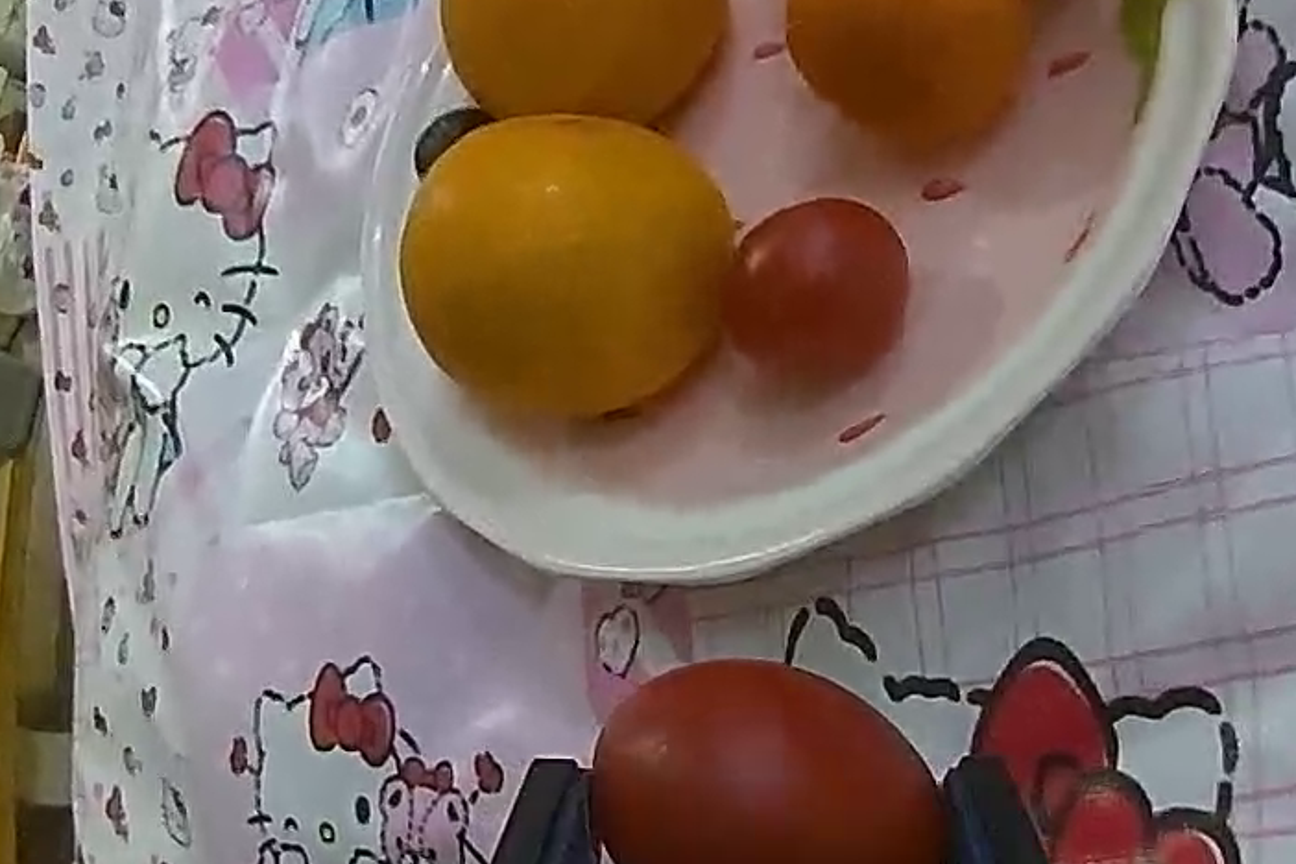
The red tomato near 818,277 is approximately 2.9 cm in width.
